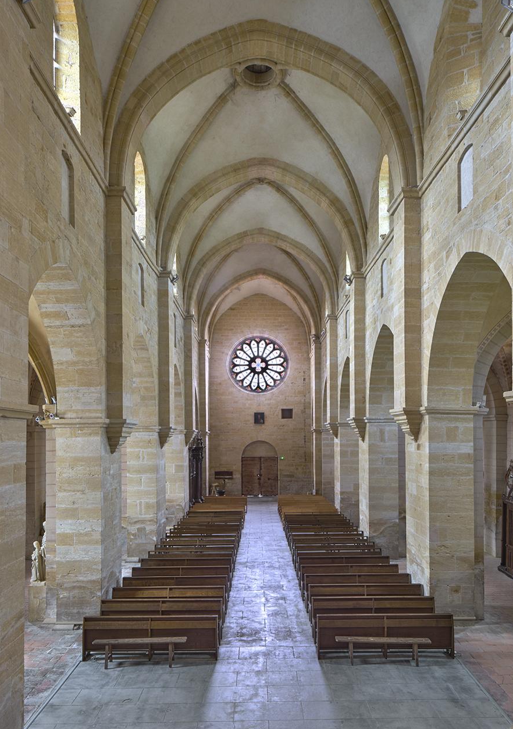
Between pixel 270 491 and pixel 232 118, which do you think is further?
pixel 270 491

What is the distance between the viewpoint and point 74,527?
10769 millimetres

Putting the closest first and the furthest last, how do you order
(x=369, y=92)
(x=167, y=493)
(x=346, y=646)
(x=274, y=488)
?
(x=346, y=646)
(x=369, y=92)
(x=167, y=493)
(x=274, y=488)

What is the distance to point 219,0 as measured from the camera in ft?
38.5

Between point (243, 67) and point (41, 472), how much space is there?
12.2 meters

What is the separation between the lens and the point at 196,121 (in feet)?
50.1

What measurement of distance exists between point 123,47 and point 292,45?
3444 mm

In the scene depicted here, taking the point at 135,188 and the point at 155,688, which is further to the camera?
the point at 135,188

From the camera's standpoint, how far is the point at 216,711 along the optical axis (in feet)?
24.6

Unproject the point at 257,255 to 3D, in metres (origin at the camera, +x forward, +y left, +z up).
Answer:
(26.84, -0.05, 4.70)

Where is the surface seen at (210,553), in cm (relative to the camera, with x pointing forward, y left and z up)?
(1389, 105, -431)

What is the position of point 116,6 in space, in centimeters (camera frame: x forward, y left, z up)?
(1054, 234, 597)

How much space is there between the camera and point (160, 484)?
16663 mm

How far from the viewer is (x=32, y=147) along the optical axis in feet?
25.1

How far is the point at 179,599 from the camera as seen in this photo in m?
10.1

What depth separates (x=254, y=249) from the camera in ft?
86.0

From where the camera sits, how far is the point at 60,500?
10.8m

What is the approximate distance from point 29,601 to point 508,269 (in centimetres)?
1001

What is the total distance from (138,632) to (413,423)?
230 inches

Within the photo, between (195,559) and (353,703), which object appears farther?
(195,559)

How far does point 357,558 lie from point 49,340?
753 cm

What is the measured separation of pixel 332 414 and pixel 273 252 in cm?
774

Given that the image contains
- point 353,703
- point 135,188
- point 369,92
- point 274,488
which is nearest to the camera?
point 353,703
